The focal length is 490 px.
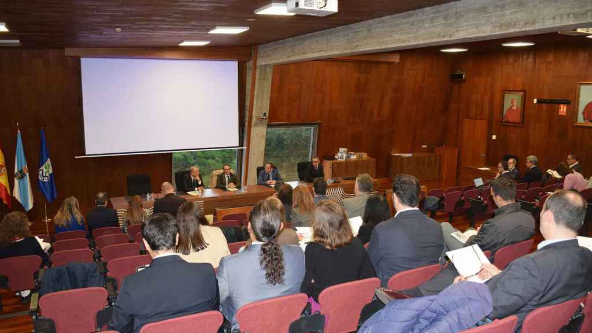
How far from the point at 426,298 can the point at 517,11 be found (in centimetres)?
426

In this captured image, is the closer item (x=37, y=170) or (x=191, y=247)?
(x=191, y=247)

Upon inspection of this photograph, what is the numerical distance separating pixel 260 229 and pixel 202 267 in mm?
477

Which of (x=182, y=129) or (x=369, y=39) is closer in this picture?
(x=369, y=39)

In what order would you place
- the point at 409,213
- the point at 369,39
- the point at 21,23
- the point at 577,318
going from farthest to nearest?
the point at 369,39 → the point at 21,23 → the point at 409,213 → the point at 577,318

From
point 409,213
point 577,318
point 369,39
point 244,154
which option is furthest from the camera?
point 244,154

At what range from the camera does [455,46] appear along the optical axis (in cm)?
1351

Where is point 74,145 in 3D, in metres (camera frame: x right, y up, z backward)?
(-4.85, 0.45, -10.78)

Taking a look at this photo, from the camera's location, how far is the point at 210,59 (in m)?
11.2

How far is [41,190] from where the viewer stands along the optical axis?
9.71 m

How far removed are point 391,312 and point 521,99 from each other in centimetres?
1378

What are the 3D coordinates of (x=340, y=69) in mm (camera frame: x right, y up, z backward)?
(1244, 2724, -13867)

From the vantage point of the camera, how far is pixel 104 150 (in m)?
10.5

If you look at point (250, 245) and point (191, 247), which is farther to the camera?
point (191, 247)

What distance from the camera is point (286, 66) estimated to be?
1303cm

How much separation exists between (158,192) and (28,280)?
624 cm

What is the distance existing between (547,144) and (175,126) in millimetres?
10124

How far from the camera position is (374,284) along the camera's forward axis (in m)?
3.55

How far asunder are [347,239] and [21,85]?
8.97 m

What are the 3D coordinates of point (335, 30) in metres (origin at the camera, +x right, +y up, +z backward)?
(0.68, 2.34, -8.48)

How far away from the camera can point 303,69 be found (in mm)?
13297

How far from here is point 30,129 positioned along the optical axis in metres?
10.3

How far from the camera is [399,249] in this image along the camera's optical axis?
13.0ft
